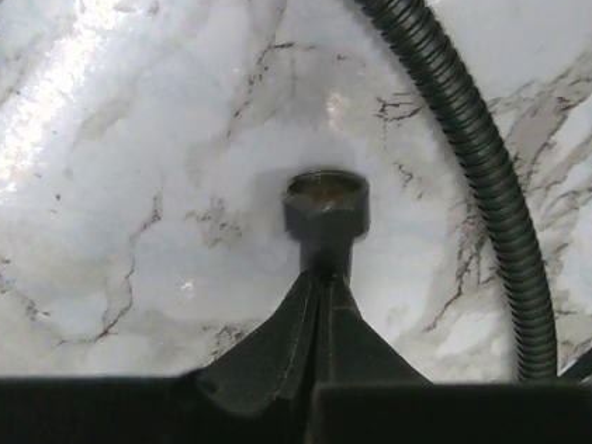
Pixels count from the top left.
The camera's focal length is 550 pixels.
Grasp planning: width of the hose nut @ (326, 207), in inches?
0.9 inches
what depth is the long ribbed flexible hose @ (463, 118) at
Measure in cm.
14.3 centimeters
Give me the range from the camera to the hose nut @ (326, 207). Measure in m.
0.143 meters
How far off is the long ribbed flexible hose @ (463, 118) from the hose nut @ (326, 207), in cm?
4.2 centimeters
